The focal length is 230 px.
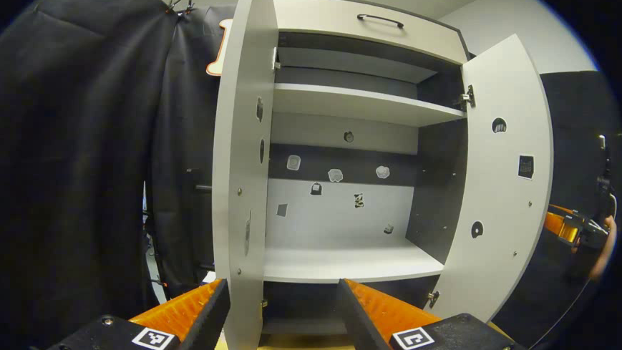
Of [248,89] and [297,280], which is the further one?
[297,280]

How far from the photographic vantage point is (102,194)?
0.444 meters

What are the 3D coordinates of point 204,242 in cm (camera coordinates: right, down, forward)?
(-40.9, 30.1, 78.3)

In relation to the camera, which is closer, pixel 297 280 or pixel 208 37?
pixel 297 280

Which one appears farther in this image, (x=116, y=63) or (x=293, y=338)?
(x=293, y=338)

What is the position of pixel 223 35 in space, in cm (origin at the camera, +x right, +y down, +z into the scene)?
(-30.9, -61.0, 67.1)

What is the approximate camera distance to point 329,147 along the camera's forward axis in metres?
0.726

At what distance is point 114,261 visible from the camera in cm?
46.5

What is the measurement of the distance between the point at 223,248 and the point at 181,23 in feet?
3.411

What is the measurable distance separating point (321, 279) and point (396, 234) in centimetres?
43.2

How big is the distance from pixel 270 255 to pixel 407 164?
0.561 m

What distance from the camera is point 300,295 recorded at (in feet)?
2.160

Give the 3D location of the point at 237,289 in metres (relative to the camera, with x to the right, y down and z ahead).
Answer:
(-0.075, 0.139, 0.207)

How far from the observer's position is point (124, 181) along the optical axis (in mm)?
540

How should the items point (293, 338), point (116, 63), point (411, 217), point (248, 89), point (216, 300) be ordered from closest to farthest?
point (216, 300)
point (248, 89)
point (116, 63)
point (293, 338)
point (411, 217)

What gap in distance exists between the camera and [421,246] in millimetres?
647

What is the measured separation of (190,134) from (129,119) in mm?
238

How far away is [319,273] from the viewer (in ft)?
1.606

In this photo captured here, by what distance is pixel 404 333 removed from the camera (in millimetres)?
67

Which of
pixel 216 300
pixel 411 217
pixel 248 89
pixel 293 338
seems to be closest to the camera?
pixel 216 300

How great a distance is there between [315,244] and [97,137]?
74.1 centimetres

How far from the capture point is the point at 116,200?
0.505m

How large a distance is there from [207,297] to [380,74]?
79.9 cm
